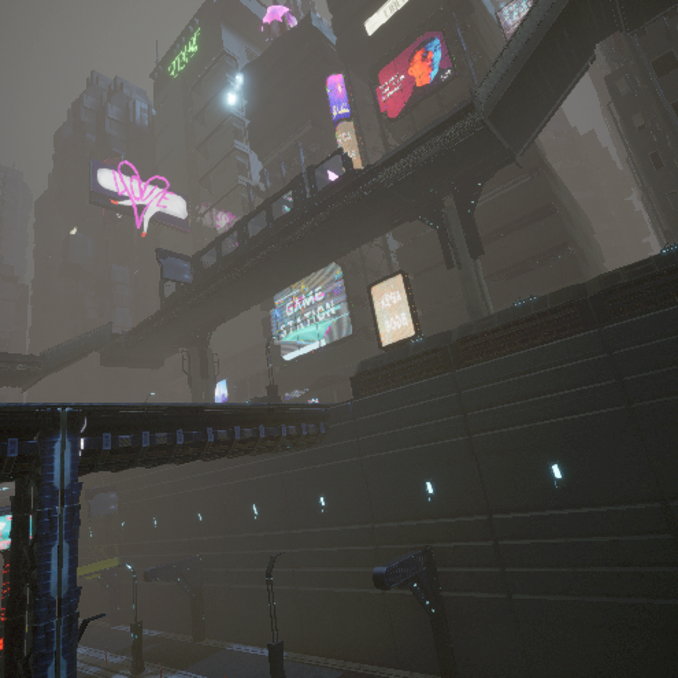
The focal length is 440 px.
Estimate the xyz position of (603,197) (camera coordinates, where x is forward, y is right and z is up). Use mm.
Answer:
(72630, 44682, 23921)

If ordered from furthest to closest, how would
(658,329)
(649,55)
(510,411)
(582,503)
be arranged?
(649,55) → (510,411) → (582,503) → (658,329)

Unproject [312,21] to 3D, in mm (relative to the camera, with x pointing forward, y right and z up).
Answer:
(45602, -2721, 33687)

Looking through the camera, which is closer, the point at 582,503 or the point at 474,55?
the point at 582,503

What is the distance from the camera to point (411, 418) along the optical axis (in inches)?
804

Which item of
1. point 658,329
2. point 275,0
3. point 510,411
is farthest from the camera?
point 275,0

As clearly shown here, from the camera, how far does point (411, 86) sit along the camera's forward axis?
33823 millimetres

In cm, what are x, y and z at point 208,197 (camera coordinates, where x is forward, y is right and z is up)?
(6373, -1891, 2066)

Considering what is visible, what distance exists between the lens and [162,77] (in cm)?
7905

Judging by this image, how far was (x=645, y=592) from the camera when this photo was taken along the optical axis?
14.1m

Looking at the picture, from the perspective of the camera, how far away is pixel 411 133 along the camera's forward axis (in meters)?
37.0

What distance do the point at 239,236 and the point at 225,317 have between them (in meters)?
8.77

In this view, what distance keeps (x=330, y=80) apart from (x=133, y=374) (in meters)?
53.4

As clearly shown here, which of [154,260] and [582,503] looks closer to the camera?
[582,503]

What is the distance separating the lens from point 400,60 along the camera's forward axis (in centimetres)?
3483

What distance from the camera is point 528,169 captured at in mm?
30056

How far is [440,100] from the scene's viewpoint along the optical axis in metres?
32.2

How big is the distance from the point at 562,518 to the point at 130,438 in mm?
15763

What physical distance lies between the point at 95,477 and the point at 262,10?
246 feet

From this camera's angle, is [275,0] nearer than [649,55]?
No

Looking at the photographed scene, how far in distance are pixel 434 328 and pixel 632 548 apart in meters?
19.5

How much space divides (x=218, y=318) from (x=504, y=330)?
26.4m

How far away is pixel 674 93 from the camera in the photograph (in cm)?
2310
